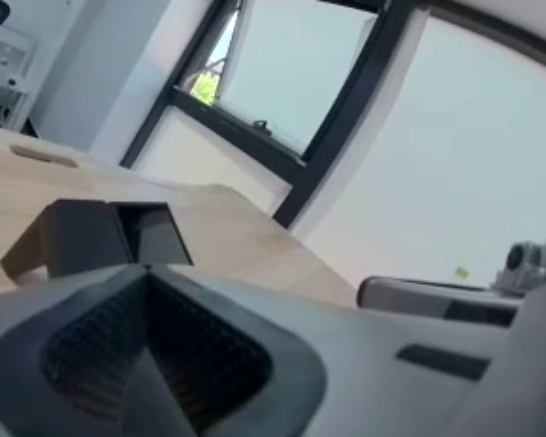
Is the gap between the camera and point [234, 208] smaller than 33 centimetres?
No
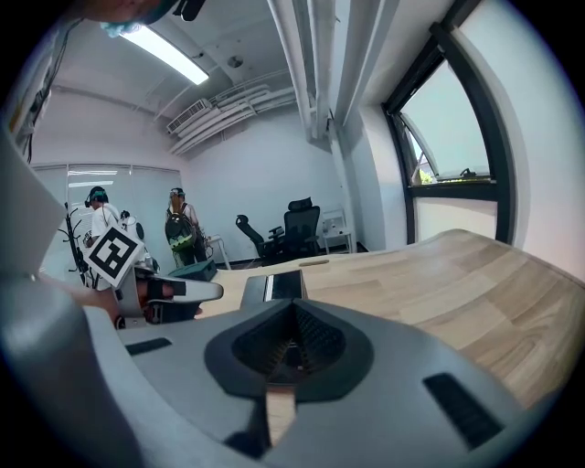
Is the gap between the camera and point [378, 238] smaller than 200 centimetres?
Yes
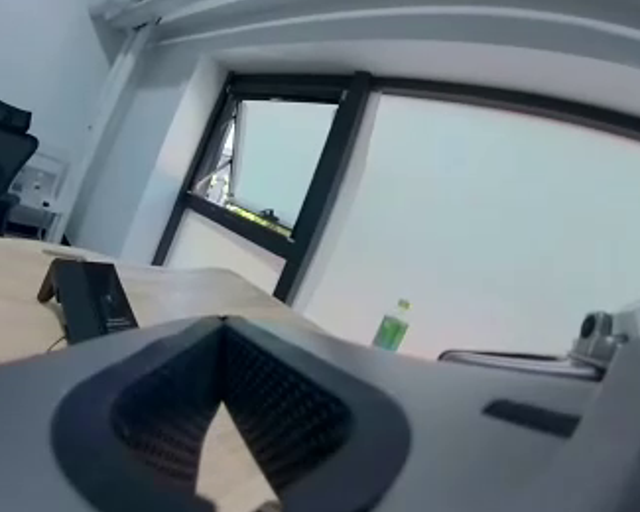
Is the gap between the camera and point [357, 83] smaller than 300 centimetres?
Yes
